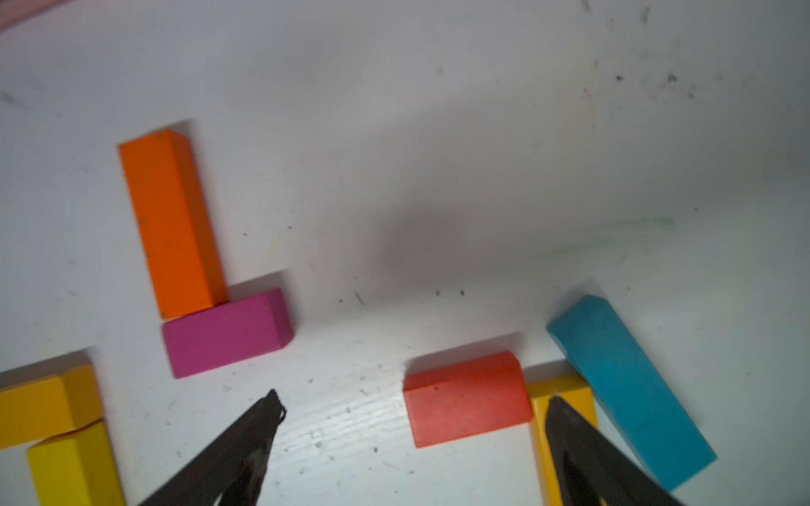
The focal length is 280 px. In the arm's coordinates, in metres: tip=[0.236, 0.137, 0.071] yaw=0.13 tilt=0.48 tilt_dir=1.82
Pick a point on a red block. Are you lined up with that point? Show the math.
Red block: pixel (465, 399)
Where the gripper would land: (412, 351)
Error right in the image ≈ 0.026 m
Error up in the image ≈ -0.017 m
Image right, in the arm's axes = (cos(yaw), sin(yaw)) = (cos(0.13), sin(0.13)) = (0.992, 0.130)
Image up, in the arm's axes = (-sin(yaw), cos(yaw)) = (-0.130, 0.992)
Move = error right × image right + error up × image up = 0.026 × (0.992, 0.130) + (-0.017) × (-0.130, 0.992) = (0.028, -0.013) m
New position = tip + move = (0.236, 0.137) + (0.028, -0.013) = (0.264, 0.124) m
Length of the move = √(0.028² + (-0.013)²) = 0.031 m
Lined up (within 0.02 m)? 0.031 ≥ 0.02, so no
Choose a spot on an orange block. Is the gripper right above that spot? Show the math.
Orange block: pixel (156, 157)
Where the gripper would land: (412, 351)
Error right in the image ≈ -0.134 m
Error up in the image ≈ 0.095 m
Image right, in the arm's axes = (cos(yaw), sin(yaw)) = (cos(0.13), sin(0.13)) = (0.992, 0.130)
Image up, in the arm's axes = (-sin(yaw), cos(yaw)) = (-0.130, 0.992)
Move = error right × image right + error up × image up = -0.134 × (0.992, 0.130) + 0.095 × (-0.130, 0.992) = (-0.145, 0.077) m
New position = tip + move = (0.236, 0.137) + (-0.145, 0.077) = (0.091, 0.214) m
Length of the move = √((-0.145)² + 0.077²) = 0.164 m
Lined up (within 0.02 m)? 0.164 ≥ 0.02, so no
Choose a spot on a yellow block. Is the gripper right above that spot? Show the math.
Yellow block: pixel (71, 462)
Where the gripper would land: (412, 351)
Error right in the image ≈ -0.179 m
Error up in the image ≈ -0.054 m
Image right, in the arm's axes = (cos(yaw), sin(yaw)) = (cos(0.13), sin(0.13)) = (0.992, 0.130)
Image up, in the arm's axes = (-sin(yaw), cos(yaw)) = (-0.130, 0.992)
Move = error right × image right + error up × image up = -0.179 × (0.992, 0.130) + (-0.054) × (-0.130, 0.992) = (-0.171, -0.077) m
New position = tip + move = (0.236, 0.137) + (-0.171, -0.077) = (0.065, 0.060) m
Length of the move = √((-0.171)² + (-0.077)²) = 0.188 m
Lined up (within 0.02 m)? 0.188 ≥ 0.02, so no
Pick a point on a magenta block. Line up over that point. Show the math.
Magenta block: pixel (243, 329)
Where the gripper would land: (412, 351)
Error right in the image ≈ -0.087 m
Error up in the image ≈ 0.012 m
Image right, in the arm's axes = (cos(yaw), sin(yaw)) = (cos(0.13), sin(0.13)) = (0.992, 0.130)
Image up, in the arm's axes = (-sin(yaw), cos(yaw)) = (-0.130, 0.992)
Move = error right × image right + error up × image up = -0.087 × (0.992, 0.130) + 0.012 × (-0.130, 0.992) = (-0.088, 0.001) m
New position = tip + move = (0.236, 0.137) + (-0.088, 0.001) = (0.148, 0.138) m
Length of the move = √((-0.088)² + 0.001²) = 0.088 m
Already lined up (within 0.02 m)? 0.088 ≥ 0.02, so no
